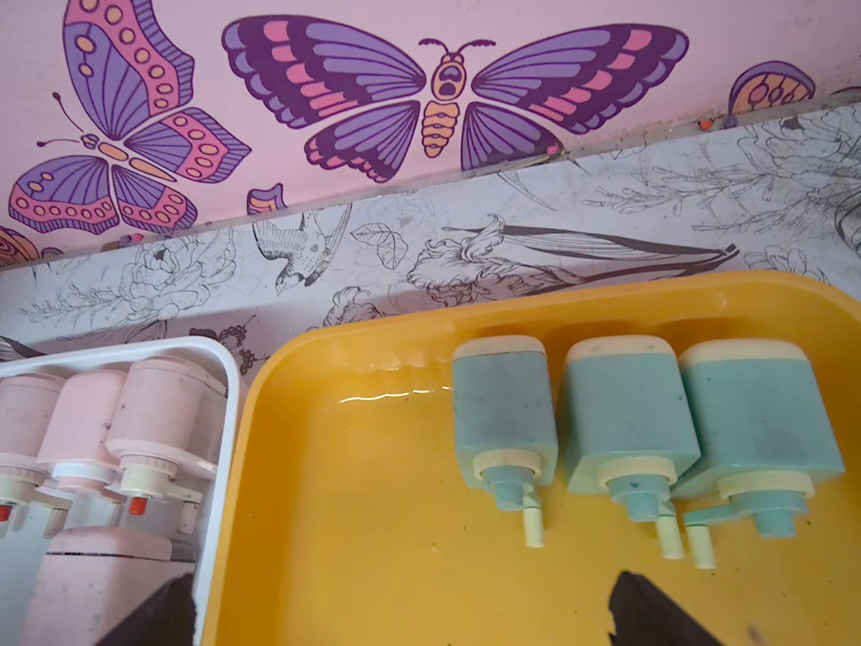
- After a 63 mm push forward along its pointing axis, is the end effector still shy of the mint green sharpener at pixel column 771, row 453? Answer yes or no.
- yes
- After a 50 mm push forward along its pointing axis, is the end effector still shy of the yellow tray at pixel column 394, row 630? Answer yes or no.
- yes
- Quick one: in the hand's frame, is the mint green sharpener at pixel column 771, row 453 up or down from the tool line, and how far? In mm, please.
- 34 mm down
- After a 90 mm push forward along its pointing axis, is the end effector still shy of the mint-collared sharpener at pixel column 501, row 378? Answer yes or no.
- yes
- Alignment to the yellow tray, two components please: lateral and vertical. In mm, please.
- 7 mm to the left, 174 mm down
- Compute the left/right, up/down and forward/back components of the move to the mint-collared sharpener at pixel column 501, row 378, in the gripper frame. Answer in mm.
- 52 mm to the right, 27 mm down, 145 mm forward
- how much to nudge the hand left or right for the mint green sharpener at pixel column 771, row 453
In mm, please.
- 163 mm to the right
